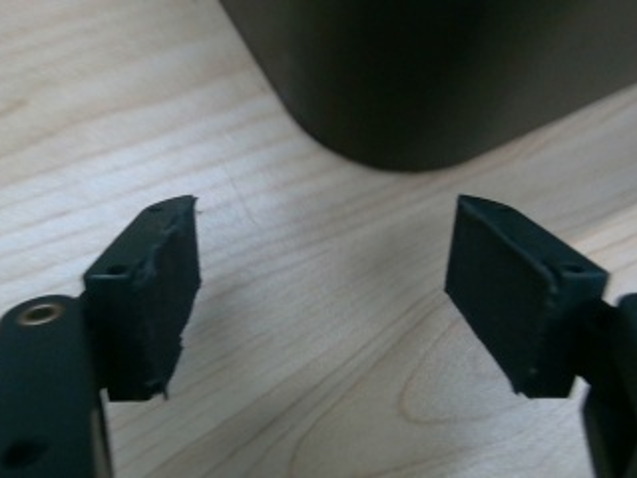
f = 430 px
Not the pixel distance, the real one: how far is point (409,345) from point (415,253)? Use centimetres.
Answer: ~2.5cm
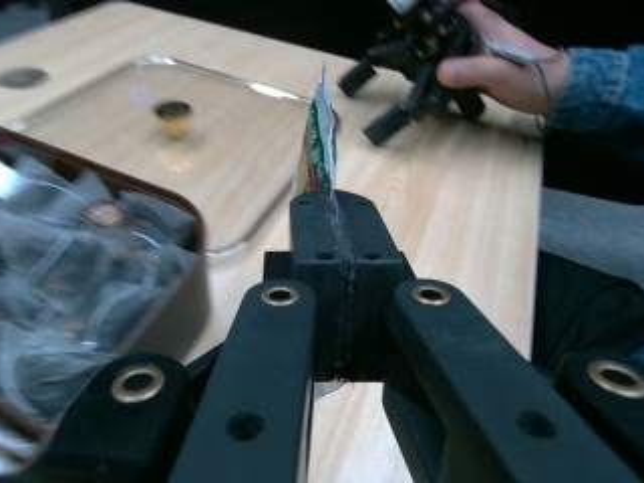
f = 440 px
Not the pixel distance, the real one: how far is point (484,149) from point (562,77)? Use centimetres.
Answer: ~8.8cm
